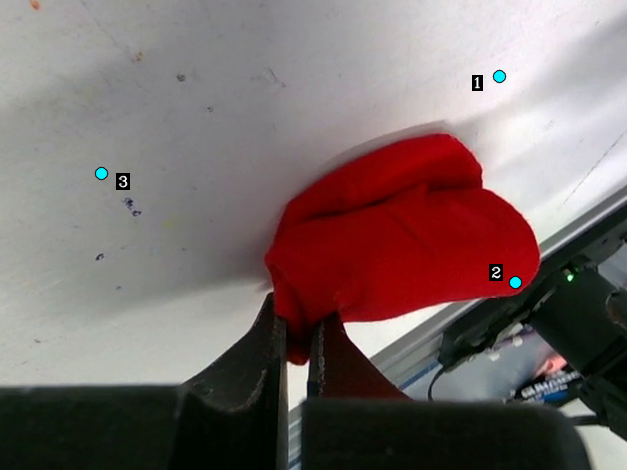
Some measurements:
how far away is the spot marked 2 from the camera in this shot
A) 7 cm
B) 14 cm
B) 14 cm
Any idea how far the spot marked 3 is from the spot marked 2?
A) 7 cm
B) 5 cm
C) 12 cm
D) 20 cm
C) 12 cm
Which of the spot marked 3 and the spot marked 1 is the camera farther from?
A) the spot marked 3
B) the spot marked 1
B) the spot marked 1
